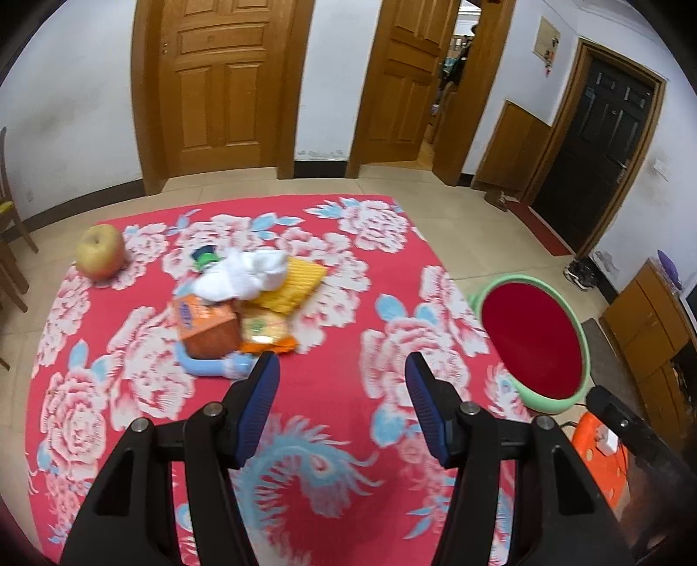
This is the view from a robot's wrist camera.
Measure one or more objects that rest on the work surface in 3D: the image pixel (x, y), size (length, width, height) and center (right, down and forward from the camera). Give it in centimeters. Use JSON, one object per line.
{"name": "brown box", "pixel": [205, 331], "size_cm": [5.6, 4.4, 4.8], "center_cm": [-11.7, 4.1, 20.2]}

